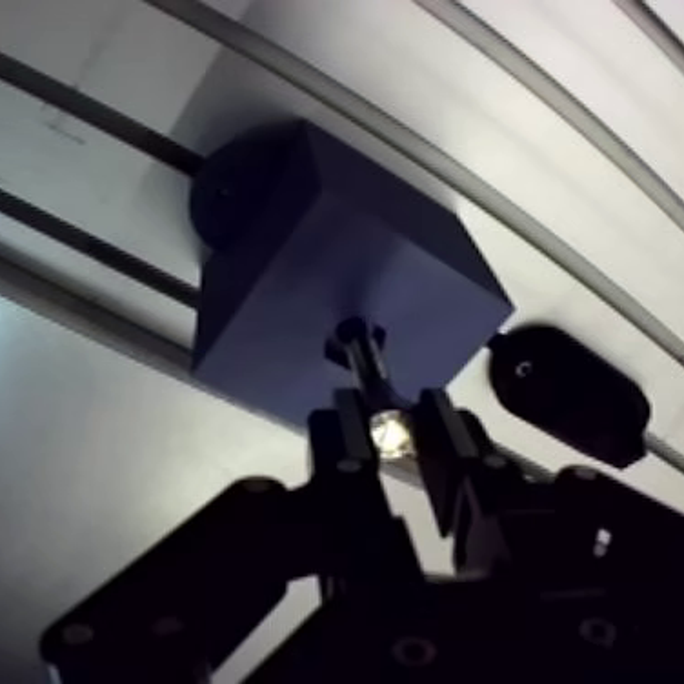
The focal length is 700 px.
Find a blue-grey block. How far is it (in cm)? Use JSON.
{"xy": [337, 246], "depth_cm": 19.6}
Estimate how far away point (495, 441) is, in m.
0.338
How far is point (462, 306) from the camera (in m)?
0.209
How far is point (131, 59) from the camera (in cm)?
22.7
